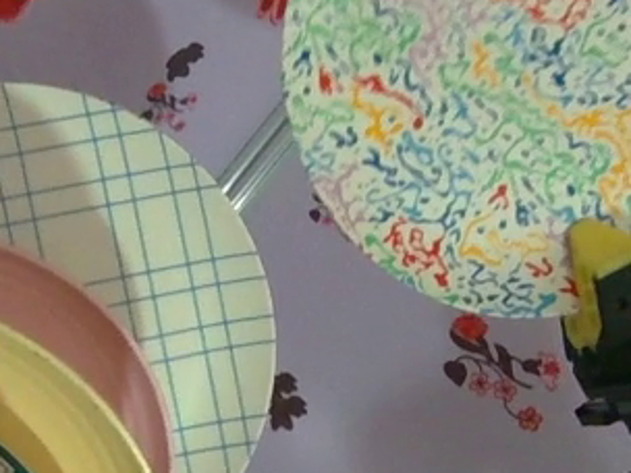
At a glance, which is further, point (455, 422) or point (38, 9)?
point (455, 422)

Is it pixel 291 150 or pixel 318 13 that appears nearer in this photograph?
pixel 318 13

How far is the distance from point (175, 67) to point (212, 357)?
0.37 meters

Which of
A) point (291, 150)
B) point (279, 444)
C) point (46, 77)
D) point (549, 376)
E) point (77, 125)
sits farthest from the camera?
point (291, 150)

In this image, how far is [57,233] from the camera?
1.252ft

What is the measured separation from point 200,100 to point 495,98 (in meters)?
0.39

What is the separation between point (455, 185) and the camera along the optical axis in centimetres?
42.0

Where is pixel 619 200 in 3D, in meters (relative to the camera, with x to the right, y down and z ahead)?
(0.158, -0.019, 0.435)

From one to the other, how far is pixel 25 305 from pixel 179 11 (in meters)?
0.44

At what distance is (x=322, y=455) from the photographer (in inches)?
30.55

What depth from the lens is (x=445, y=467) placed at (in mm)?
735

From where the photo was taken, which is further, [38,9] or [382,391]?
[382,391]

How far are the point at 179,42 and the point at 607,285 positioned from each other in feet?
1.40

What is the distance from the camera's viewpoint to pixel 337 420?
779mm

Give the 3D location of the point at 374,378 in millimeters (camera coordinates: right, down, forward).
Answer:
(55, 134, 775)

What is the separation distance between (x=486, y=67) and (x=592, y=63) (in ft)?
0.19

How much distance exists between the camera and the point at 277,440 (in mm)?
795

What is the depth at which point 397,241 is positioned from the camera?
41.3cm

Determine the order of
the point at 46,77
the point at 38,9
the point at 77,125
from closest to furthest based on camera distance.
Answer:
the point at 77,125
the point at 38,9
the point at 46,77

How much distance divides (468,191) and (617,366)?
0.11 metres

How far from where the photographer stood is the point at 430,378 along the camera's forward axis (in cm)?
75.7

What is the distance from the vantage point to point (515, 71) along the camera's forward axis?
42.3 cm

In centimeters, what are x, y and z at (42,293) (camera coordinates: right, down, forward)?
(-10.3, 2.2, 30.1)
